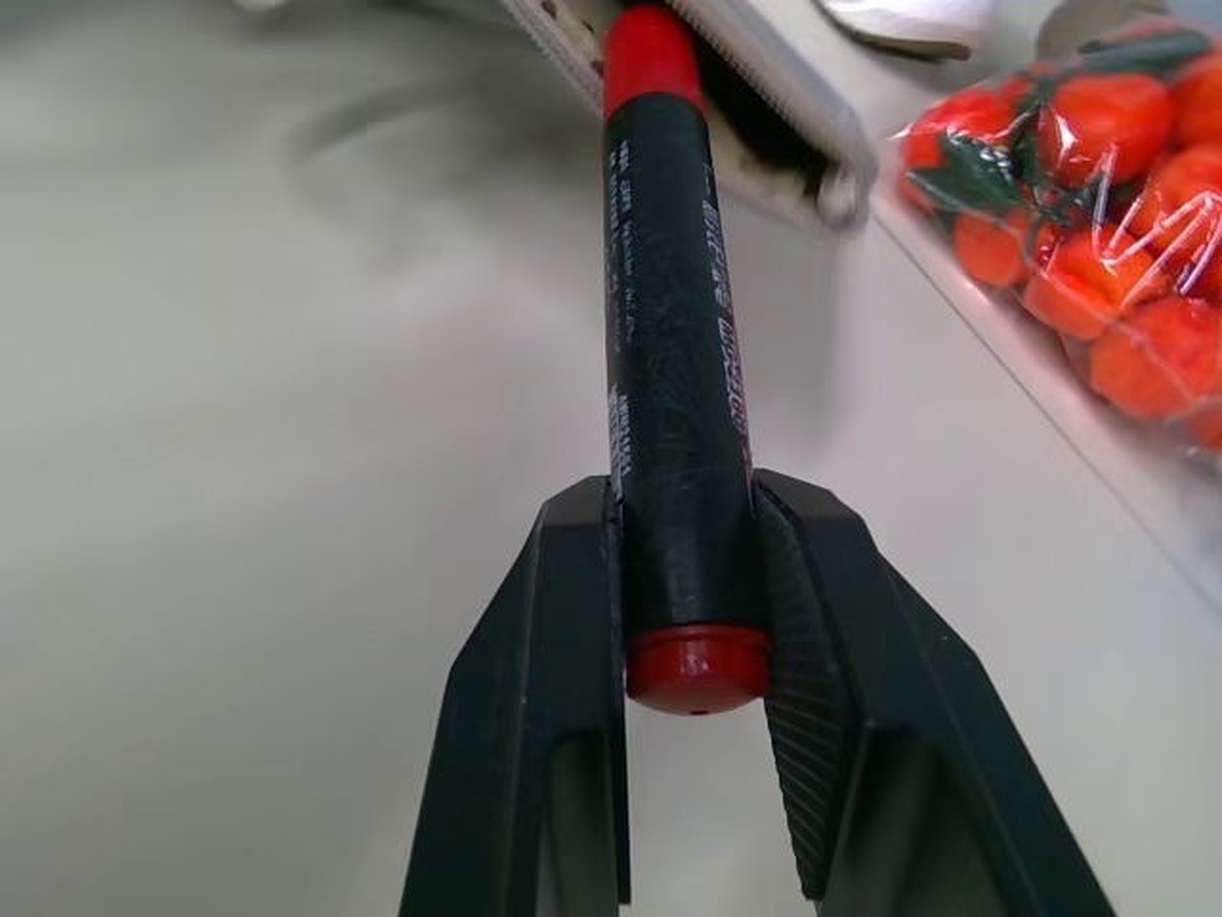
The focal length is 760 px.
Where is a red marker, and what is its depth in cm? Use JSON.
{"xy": [676, 409], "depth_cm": 9.2}
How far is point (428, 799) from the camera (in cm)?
5.6
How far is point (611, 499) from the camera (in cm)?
9.0
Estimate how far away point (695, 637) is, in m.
0.076
